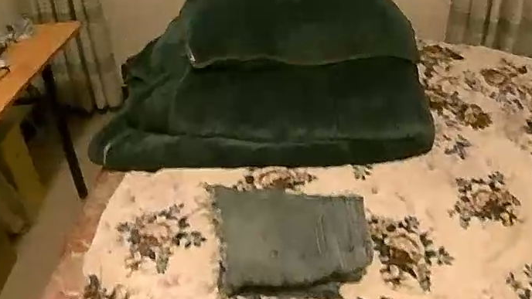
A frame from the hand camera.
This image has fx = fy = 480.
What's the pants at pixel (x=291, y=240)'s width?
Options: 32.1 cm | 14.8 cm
32.1 cm
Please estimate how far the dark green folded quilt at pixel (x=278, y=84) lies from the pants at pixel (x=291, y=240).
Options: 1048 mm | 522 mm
522 mm
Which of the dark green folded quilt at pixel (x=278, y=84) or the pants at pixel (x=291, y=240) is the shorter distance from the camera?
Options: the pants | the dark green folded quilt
the pants
